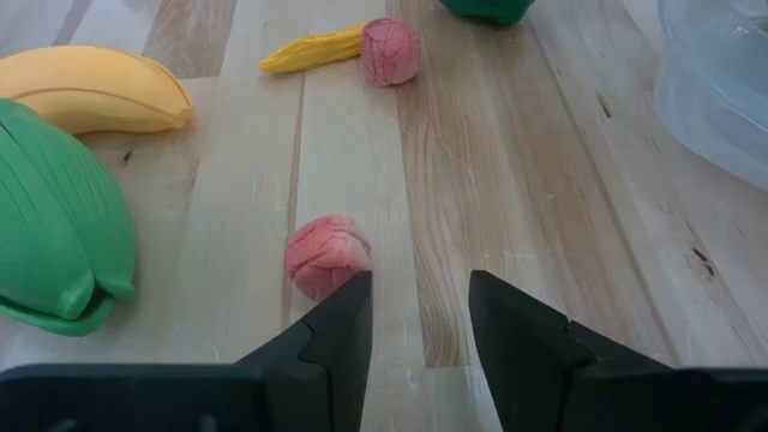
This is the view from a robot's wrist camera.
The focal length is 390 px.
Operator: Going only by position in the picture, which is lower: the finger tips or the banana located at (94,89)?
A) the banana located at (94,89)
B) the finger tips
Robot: B)
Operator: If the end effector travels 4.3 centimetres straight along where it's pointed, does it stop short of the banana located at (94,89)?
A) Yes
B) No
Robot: A)
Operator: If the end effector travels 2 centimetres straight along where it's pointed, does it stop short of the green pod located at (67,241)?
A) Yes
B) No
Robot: B)
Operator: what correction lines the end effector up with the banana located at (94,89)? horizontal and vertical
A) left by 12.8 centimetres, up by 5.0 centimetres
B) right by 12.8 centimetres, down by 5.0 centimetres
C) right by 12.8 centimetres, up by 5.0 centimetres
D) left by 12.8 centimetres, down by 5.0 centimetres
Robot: A)
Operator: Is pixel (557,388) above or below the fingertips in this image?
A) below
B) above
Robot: A)
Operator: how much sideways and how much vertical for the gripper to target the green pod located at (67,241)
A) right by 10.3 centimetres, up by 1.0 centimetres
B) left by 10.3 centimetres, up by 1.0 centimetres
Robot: B)
